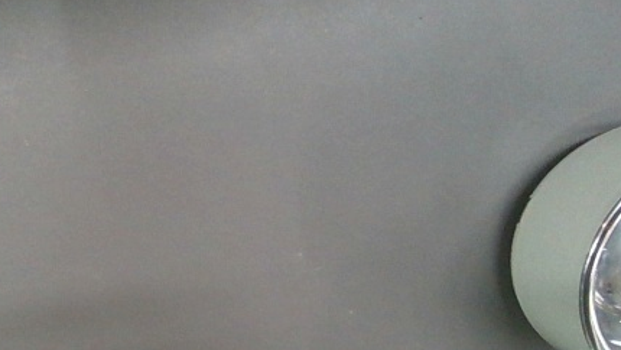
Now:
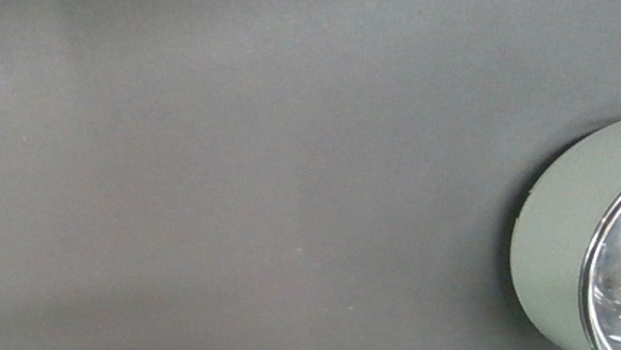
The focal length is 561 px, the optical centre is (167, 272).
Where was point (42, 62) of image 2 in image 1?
[44, 67]
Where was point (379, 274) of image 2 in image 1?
[380, 278]
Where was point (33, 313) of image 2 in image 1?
[35, 316]
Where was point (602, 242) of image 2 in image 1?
[603, 247]
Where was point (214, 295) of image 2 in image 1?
[215, 299]
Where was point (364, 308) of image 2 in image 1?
[365, 312]
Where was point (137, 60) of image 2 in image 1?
[139, 64]
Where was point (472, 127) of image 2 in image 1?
[474, 132]
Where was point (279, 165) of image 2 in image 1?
[280, 169]
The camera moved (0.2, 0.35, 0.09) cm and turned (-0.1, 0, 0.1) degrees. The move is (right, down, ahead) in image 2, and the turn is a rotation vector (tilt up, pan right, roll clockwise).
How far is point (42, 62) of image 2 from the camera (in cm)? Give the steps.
In image 1: (44, 67)
Lens distortion: small
Without the rotation = (44, 67) rotated by (0.1, 0, -0.1) degrees = (44, 66)
Shift in y = 66 - 62 = 4 px, too small to triangulate
Estimated depth ≈ 55.6 cm
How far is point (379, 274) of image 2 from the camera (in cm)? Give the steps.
In image 1: (380, 278)
Lens distortion: small
Without the rotation = (380, 278) rotated by (0.1, 0, -0.1) degrees = (380, 277)
Shift in y = 277 - 274 = 3 px, too small to triangulate
Estimated depth ≈ 59.0 cm
